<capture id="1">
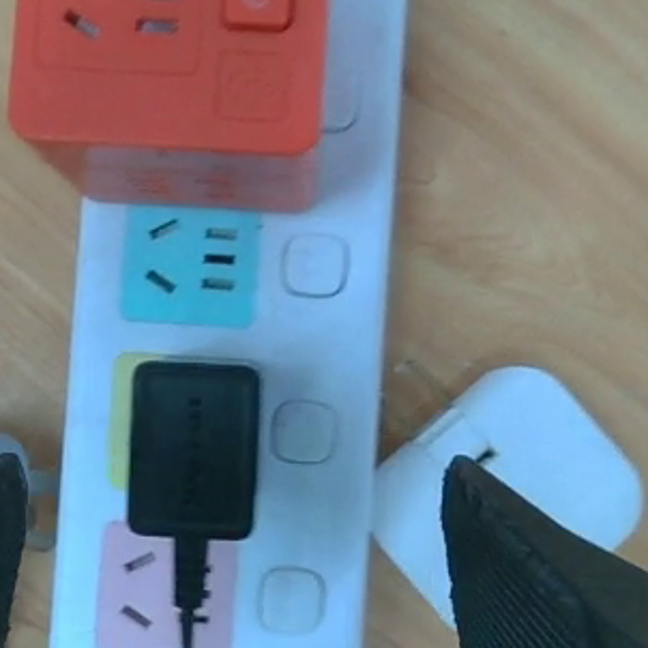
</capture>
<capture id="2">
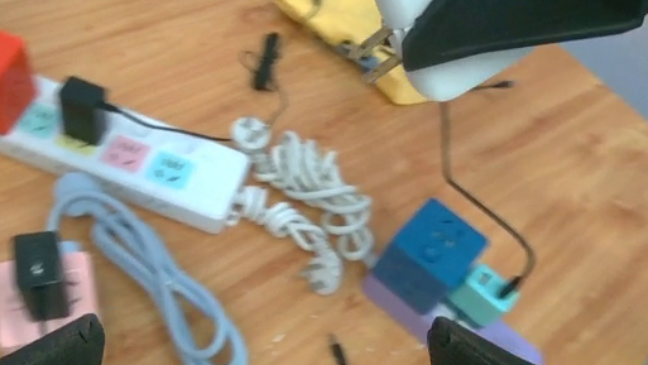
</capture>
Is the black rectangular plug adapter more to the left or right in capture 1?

Left

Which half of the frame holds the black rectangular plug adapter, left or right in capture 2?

Left

